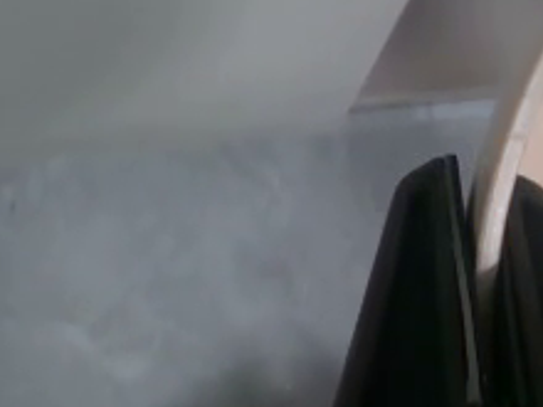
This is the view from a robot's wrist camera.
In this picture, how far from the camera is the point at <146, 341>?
739 mm

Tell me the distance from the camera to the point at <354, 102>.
641 mm

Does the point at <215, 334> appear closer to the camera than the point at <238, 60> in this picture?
No

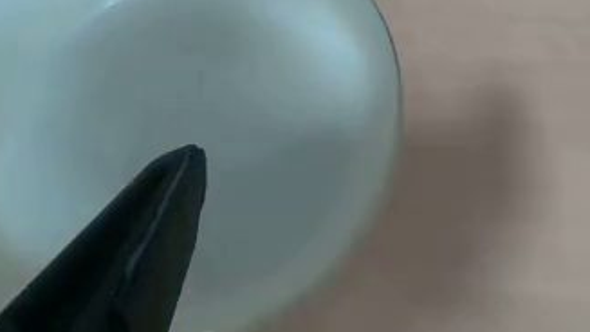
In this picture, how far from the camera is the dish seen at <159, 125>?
195 mm

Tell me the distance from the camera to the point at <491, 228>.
165 mm

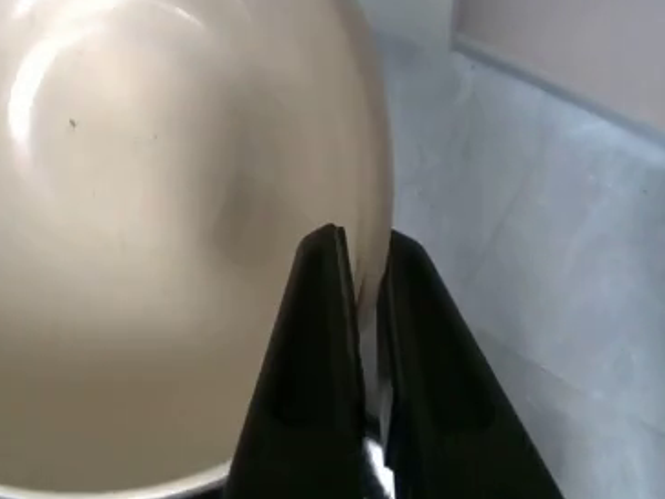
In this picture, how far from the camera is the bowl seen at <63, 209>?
182 mm

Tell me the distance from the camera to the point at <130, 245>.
178 mm

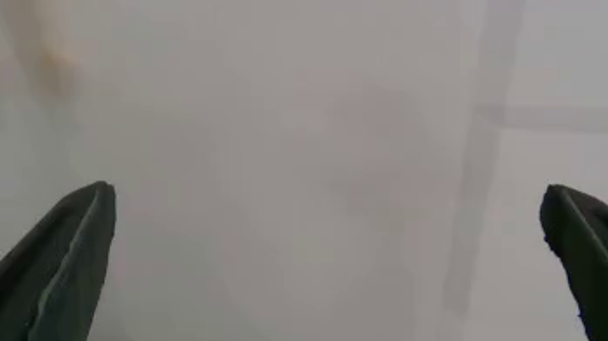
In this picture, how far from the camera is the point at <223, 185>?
553 mm

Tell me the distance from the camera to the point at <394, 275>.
598 mm

